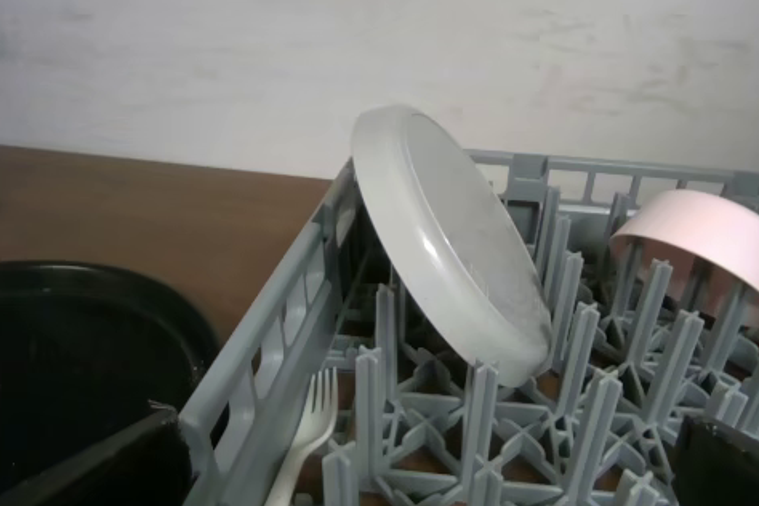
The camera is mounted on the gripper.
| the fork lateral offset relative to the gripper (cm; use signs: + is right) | -6.4 |
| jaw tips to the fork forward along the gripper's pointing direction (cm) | 14.8 |
